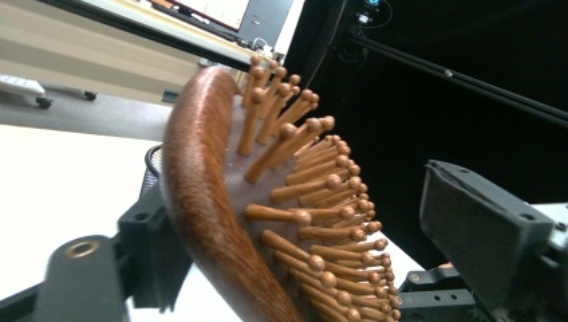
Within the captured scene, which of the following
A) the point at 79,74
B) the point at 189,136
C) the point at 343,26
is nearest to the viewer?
the point at 189,136

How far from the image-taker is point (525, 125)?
0.983 metres

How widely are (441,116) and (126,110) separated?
1943 millimetres

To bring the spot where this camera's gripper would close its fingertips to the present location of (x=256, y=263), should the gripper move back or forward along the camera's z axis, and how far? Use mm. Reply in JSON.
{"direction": "back", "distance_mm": 53}

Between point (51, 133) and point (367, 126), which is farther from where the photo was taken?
point (367, 126)

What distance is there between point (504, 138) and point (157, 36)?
1.292 metres

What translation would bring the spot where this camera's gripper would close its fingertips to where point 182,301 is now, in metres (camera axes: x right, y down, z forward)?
(-0.104, 0.122, 0.154)

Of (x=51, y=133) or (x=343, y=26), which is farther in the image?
(x=343, y=26)

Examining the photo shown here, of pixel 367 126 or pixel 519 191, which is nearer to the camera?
pixel 519 191

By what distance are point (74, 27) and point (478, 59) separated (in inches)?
61.53

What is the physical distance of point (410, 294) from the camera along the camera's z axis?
174mm

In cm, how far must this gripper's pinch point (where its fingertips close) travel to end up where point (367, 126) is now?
145.0

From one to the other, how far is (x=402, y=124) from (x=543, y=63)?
0.520 m

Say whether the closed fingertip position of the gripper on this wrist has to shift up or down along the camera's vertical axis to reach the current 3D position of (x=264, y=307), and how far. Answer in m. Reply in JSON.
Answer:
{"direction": "down", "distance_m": 0.024}

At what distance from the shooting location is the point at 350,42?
1.476 meters

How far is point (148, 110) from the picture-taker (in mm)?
2179

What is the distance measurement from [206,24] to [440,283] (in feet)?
5.893

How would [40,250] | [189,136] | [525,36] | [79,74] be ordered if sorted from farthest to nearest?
[79,74], [525,36], [40,250], [189,136]

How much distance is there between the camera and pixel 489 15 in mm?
1075

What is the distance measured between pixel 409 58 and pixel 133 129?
1630 millimetres

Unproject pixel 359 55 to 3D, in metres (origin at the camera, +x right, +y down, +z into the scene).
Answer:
(0.386, -0.542, 1.494)

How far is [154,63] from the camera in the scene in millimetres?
1376

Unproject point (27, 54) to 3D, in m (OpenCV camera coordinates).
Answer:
(-0.986, -0.408, 1.106)

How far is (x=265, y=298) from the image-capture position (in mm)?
62

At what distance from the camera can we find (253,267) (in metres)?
0.060

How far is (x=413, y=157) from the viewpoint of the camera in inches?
51.30

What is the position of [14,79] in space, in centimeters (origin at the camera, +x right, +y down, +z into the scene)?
(-140.6, -42.1, 150.0)
